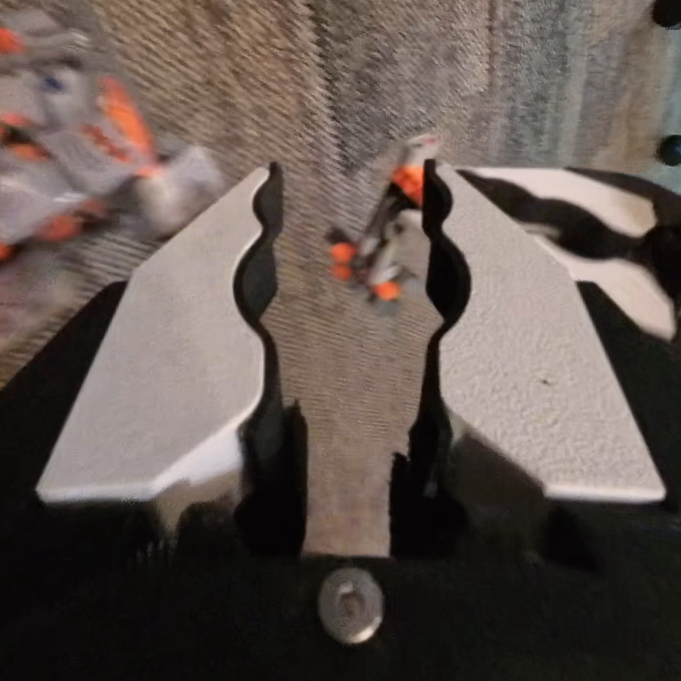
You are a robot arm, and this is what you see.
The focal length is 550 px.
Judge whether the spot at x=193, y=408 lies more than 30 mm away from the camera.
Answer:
Yes
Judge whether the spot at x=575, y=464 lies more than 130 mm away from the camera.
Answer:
No
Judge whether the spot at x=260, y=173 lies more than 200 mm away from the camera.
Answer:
No
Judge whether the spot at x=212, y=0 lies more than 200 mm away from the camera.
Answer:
Yes
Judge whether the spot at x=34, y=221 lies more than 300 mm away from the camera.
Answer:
No
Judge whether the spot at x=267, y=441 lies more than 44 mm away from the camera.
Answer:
Yes
